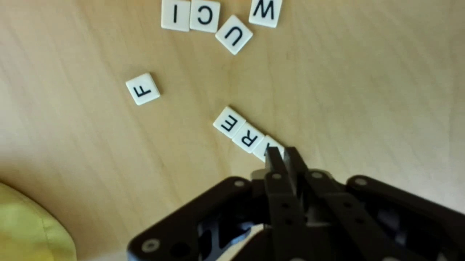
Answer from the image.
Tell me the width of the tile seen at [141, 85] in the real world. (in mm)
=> 19
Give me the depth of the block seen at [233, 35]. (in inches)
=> 7.0
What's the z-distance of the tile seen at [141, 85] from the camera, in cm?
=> 19.1
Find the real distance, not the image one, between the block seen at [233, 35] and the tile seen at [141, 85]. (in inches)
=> 2.9
